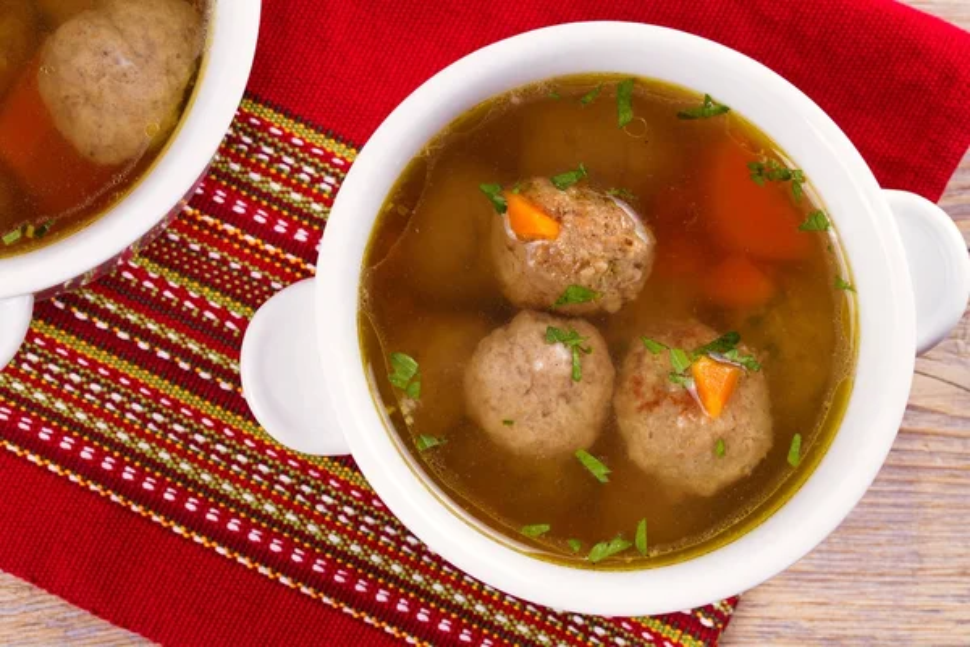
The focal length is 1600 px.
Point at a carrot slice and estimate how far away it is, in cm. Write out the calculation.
Pixel: (752, 211)
Opposite edges: (713, 157), (791, 259)
Size in the image = √((791 − 713)² + (259 − 157)²) = 128 px
Real size ≈ 3.0 cm
Distance = focal length × real size ÷ size in the image = 1600 × 3.0 ÷ 128 = 37.5 cm
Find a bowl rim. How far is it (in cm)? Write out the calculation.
Pixel: (844, 212)
Opposite edges: (369, 144), (873, 474)
Size in the image = √((873 − 369)² + (474 − 144)²) = 602 px
Real size ≈ 13.1 cm
Distance = focal length × real size ÷ size in the image = 1600 × 13.1 ÷ 602 = 34.8 cm
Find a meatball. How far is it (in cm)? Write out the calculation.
Pixel: (686, 422)
Opposite edges: (623, 363), (749, 473)
Size in the image = √((749 − 623)² + (473 − 363)²) = 167 px
Real size ≈ 3.8 cm
Distance = focal length × real size ÷ size in the image = 1600 × 3.8 ÷ 167 = 36.4 cm
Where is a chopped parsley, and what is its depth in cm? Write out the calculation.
Pixel: (778, 175)
Opposite edges: (749, 165), (804, 183)
Size in the image = √((804 − 749)² + (183 − 165)²) = 58 px
Real size ≈ 1.3 cm
Distance = focal length × real size ÷ size in the image = 1600 × 1.3 ÷ 58 = 35.9 cm
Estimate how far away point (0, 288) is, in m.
0.359
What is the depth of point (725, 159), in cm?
37.2
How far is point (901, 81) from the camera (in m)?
0.403
